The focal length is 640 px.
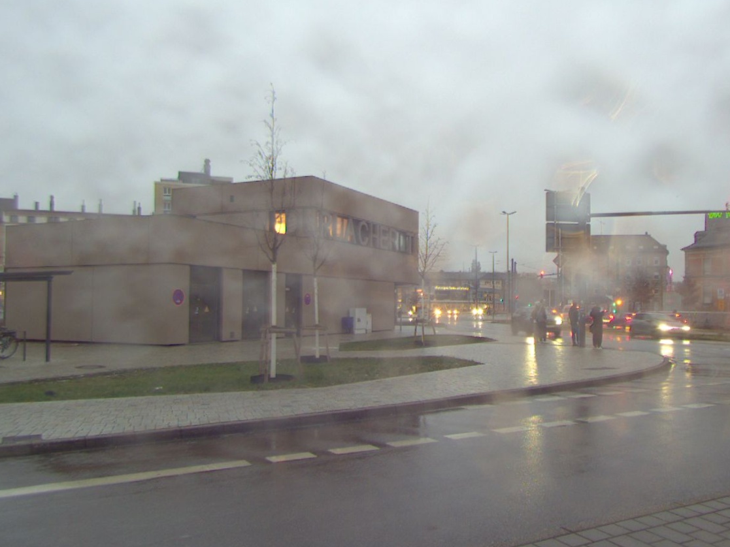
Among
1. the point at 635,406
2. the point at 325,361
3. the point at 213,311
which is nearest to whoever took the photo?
the point at 635,406

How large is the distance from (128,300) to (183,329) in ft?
7.36

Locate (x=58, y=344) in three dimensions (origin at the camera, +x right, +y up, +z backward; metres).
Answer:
(-10.09, -2.29, -21.99)

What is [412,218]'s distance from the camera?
4213cm

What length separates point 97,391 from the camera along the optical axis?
39.6 ft

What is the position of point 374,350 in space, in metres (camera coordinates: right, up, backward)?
(0.32, -2.42, -21.12)

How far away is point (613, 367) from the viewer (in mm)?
13570

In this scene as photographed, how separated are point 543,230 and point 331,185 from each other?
12080mm

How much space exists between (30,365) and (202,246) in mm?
8911

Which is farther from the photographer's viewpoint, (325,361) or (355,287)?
(355,287)

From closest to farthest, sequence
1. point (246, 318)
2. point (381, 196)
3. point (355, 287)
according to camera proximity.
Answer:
point (246, 318), point (355, 287), point (381, 196)

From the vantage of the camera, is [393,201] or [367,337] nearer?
[367,337]

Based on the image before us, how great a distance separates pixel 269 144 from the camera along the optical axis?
1368 centimetres

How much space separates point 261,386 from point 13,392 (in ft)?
13.8

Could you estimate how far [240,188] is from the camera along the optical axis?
3359cm

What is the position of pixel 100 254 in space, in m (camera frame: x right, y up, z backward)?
(-9.89, 0.67, -24.92)

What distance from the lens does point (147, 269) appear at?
2383cm

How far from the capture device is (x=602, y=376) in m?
12.6

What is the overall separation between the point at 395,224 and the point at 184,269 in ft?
60.0

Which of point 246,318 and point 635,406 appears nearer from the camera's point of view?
point 635,406

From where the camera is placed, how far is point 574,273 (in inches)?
1004

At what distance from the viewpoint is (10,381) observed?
14576 mm

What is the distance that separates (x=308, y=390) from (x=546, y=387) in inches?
164
